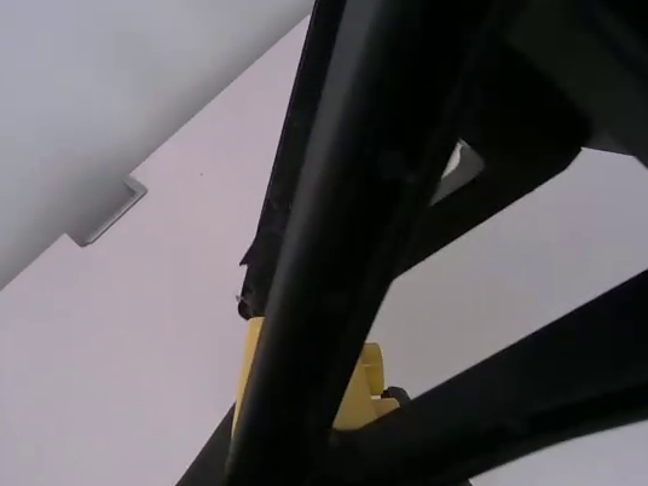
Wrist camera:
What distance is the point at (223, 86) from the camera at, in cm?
43.8

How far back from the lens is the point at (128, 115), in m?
0.383

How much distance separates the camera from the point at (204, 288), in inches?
12.2

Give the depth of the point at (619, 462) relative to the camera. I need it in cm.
21.3

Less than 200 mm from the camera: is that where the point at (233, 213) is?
No.

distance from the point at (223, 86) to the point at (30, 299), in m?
0.243

